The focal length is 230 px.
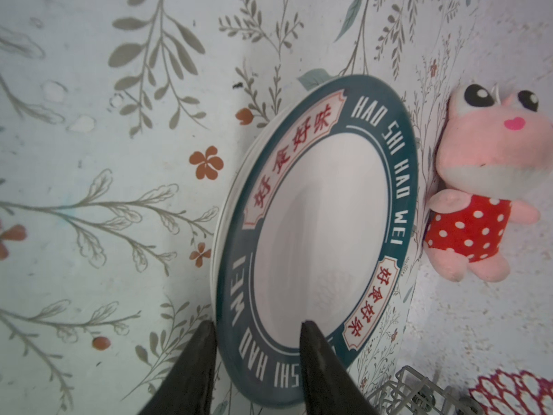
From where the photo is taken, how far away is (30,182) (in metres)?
0.074

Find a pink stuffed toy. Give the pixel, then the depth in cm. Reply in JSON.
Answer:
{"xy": [483, 180], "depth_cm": 26.0}

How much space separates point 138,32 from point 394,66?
19.7 cm

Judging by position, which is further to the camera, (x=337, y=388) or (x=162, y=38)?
(x=162, y=38)

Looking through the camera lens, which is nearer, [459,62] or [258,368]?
[258,368]

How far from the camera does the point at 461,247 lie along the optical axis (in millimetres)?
287

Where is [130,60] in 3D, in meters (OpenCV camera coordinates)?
(-0.057, -0.054, 0.085)

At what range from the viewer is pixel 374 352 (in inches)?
12.23

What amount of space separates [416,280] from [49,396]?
0.392 meters

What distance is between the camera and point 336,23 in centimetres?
14.9

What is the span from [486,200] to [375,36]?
0.701 feet

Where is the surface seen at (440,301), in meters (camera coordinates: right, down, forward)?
(0.250, 0.135, 0.381)

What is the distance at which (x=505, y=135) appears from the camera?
9.57 inches

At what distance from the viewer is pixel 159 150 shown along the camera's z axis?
99 mm

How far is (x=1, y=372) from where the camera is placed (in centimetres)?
8.1

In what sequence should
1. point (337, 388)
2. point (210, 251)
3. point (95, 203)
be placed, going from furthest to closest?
point (210, 251) > point (95, 203) > point (337, 388)

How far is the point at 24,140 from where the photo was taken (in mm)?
71

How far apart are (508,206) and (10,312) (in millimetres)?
404
